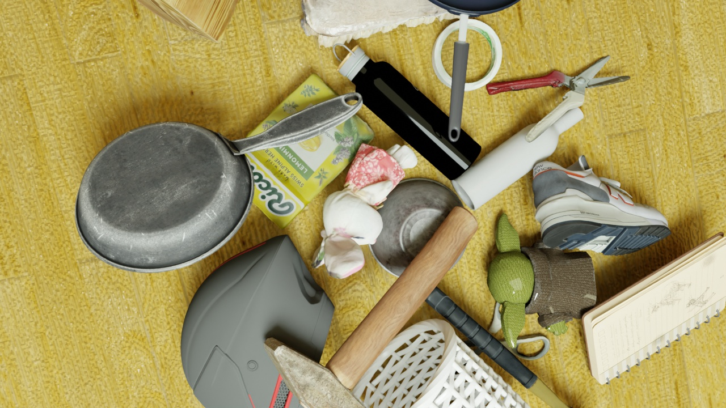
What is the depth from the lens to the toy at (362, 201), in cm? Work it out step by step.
Opposite edges: (398, 144), (330, 276)
Actual size across the view ~ 18.7 cm
Size in the image = sqrt((398 - 330)**2 + (276 - 144)**2) = 148 px
Focal length ~ 520 px
Depth = focal length * actual size / size in the image = 520 * 18.7 / 148 = 65.7 cm
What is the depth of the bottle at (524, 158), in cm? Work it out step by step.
Opposite edges: (459, 198), (581, 109)
Actual size across the view ~ 20.5 cm
Size in the image = sqrt((581 - 459)**2 + (198 - 109)**2) = 151 px
Depth = focal length * actual size / size in the image = 520 * 20.5 / 151 = 70.6 cm
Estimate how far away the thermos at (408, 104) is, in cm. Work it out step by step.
Opposite edges: (335, 44), (470, 165)
Actual size across the view ~ 23.7 cm
Size in the image = sqrt((470 - 335)**2 + (165 - 44)**2) = 181 px
Depth = focal length * actual size / size in the image = 520 * 23.7 / 181 = 68.1 cm
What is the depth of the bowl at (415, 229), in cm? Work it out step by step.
Opposite edges: (445, 185), (376, 261)
Actual size across the view ~ 13.7 cm
Size in the image = sqrt((445 - 376)**2 + (261 - 185)**2) = 103 px
Depth = focal length * actual size / size in the image = 520 * 13.7 / 103 = 69.2 cm
